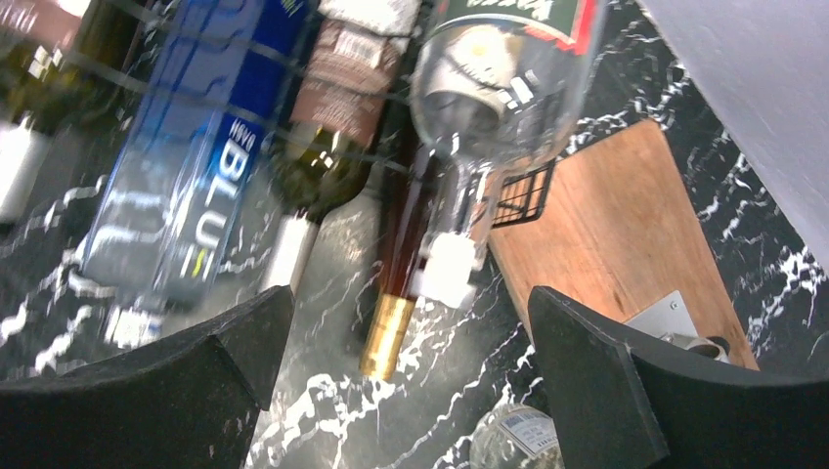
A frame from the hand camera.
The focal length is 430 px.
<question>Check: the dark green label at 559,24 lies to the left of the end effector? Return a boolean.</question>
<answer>False</answer>
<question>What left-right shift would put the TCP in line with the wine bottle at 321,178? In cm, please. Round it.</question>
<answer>Left: 6cm.</answer>
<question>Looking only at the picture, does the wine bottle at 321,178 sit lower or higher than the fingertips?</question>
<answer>Higher.</answer>
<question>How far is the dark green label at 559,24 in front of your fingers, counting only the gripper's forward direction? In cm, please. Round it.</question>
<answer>12cm.</answer>
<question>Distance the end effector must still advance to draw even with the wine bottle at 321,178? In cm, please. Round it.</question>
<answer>14cm.</answer>
